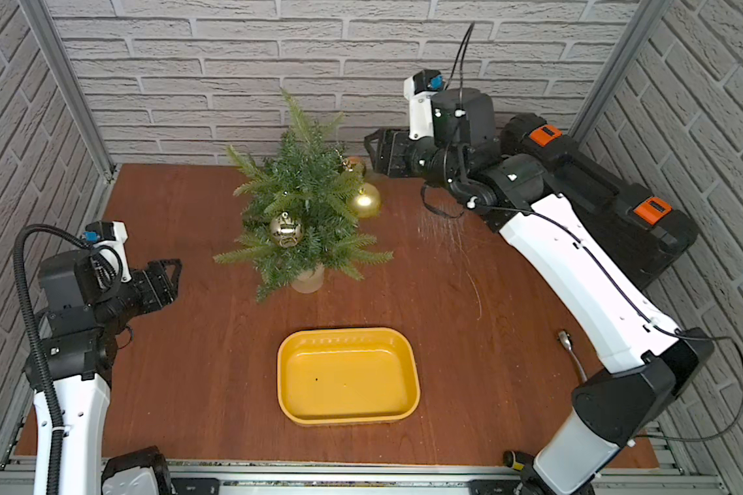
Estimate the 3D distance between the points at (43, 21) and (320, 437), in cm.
95.0
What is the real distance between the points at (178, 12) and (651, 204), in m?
0.936
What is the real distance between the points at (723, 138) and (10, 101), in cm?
122.7
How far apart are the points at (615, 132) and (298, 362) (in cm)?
85.2
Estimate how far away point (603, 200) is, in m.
0.847
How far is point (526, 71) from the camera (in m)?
1.063
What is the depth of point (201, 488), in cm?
76.5
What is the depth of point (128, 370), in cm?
90.0
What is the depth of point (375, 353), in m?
0.916
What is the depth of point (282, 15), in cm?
95.5
